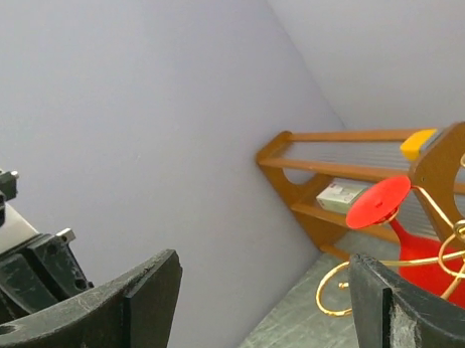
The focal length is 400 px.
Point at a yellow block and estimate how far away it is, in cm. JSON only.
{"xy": [411, 147], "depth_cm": 49.3}
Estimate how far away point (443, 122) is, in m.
0.791
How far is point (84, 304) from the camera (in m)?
0.092
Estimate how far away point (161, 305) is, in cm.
12.5
